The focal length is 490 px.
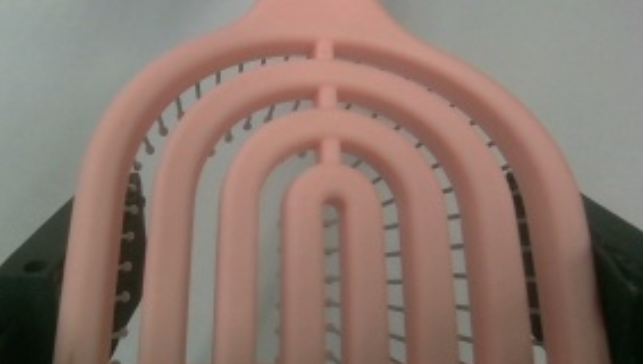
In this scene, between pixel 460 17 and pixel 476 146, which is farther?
pixel 460 17

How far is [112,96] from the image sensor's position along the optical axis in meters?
0.194

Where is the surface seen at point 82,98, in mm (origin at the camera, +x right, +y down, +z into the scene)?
(-97, -34, 192)

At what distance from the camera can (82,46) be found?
200 millimetres

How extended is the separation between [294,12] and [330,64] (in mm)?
12

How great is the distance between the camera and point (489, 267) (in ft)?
0.222

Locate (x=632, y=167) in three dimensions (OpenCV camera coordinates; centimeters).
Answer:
(12.7, -0.6, 21.5)

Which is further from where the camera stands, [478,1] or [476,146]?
[478,1]

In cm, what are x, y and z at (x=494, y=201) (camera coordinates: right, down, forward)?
(2.4, 0.3, 7.1)

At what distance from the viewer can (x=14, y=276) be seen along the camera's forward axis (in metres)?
0.066

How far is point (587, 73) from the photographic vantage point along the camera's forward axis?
22.8 centimetres

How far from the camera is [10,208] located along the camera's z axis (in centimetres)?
17.3

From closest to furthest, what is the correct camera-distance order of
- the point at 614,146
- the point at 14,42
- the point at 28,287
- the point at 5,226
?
the point at 28,287
the point at 5,226
the point at 14,42
the point at 614,146

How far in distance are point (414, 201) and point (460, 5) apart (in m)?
0.191

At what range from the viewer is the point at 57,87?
0.192 m

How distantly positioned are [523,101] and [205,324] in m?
0.159

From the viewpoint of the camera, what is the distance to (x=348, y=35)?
78 mm

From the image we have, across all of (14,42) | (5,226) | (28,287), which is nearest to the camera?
(28,287)

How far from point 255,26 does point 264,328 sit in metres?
0.124

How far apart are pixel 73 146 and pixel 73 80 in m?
0.030

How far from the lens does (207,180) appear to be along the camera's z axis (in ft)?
0.623

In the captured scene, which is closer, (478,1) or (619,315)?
(619,315)

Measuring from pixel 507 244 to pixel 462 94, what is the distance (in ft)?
0.088
